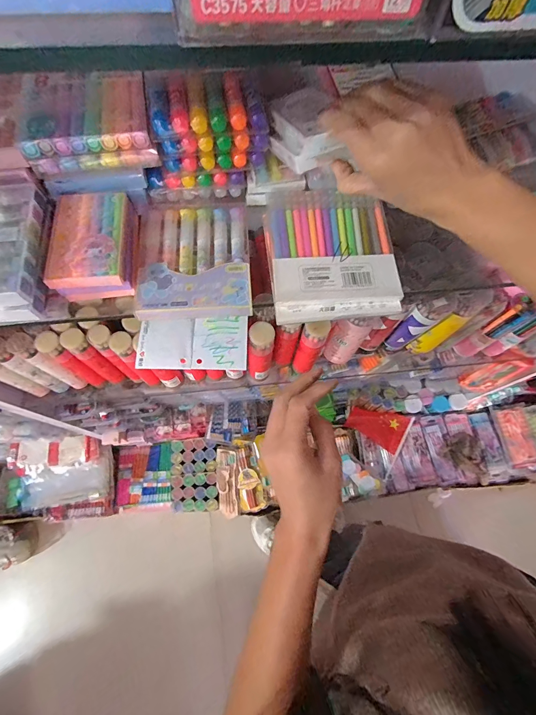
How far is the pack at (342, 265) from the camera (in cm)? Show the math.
Endpoints: (268, 258), (395, 258)
Actual size ≈ 15.0 cm
Size in pixels = 395 - 268 = 127 px
Focal length ≈ 330 px
Depth = focal length × actual size / size in pixels = 330 × 15.0 / 127 = 39.0 cm
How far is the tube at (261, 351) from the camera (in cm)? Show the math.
Endpoints: (262, 321), (260, 380)
Actual size ≈ 10.3 cm
Size in pixels = √((262 - 260)² + (380 - 321)²) = 59 px
Depth = focal length × actual size / size in pixels = 330 × 10.3 / 59 = 57.6 cm
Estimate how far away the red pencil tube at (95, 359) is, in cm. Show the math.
Endpoints: (65, 330), (118, 383)
Actual size ≈ 12.7 cm
Size in pixels = √((118 - 65)² + (383 - 330)²) = 75 px
Depth = focal length × actual size / size in pixels = 330 × 12.7 / 75 = 55.9 cm
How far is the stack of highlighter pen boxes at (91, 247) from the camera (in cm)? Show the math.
Endpoints: (91, 193), (91, 300)
Actual size ≈ 11.9 cm
Size in pixels = 300 - 193 = 107 px
Depth = focal length × actual size / size in pixels = 330 × 11.9 / 107 = 36.7 cm
